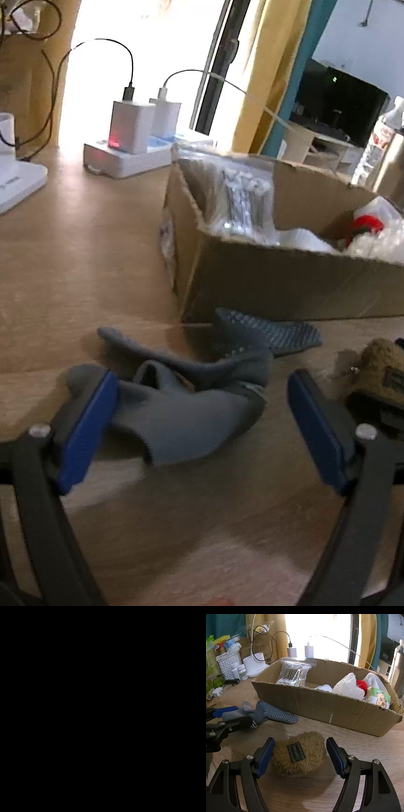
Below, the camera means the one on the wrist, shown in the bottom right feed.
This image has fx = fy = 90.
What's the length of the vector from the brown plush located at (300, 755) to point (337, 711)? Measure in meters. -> 0.075 m.
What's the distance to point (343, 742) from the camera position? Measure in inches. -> 5.3 in.
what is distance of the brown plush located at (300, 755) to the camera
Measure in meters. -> 0.096 m.
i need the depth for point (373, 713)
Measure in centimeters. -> 9.8 cm.
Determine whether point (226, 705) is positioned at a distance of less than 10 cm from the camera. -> No.
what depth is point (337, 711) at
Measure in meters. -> 0.123 m.
